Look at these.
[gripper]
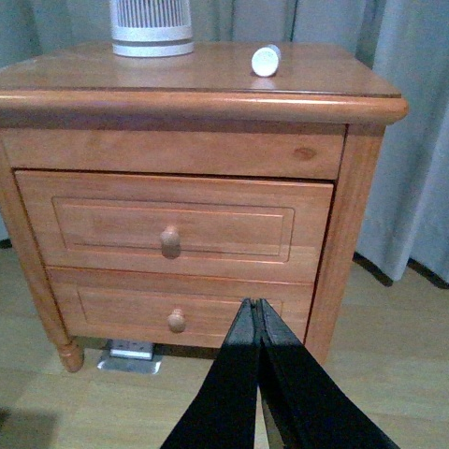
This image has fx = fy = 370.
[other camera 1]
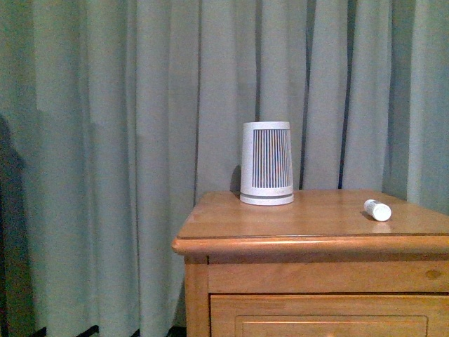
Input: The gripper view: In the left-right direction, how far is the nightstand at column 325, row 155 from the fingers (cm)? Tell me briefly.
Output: Approximately 9.9 cm right.
